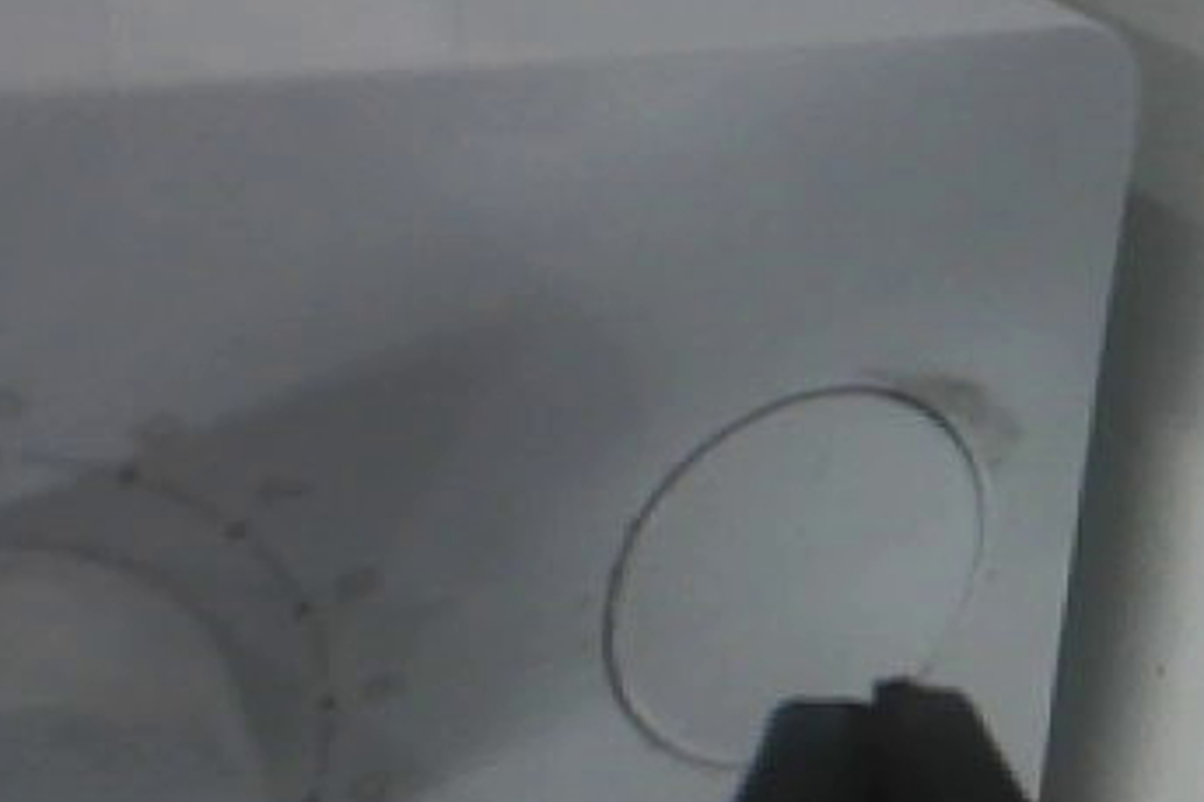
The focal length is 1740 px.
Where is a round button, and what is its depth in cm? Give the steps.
Position in the image: (796, 572)
Endpoints: (603, 657), (984, 465)
Size in the image = √((984 - 603)² + (657 - 465)²) = 427 px
True size ≈ 3.6 cm
Distance from the camera = focal length · true size / size in the image = 1740 · 3.6 / 427 = 14.7 cm
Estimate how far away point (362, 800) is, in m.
0.14
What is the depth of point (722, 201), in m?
0.13
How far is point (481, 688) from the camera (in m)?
0.14
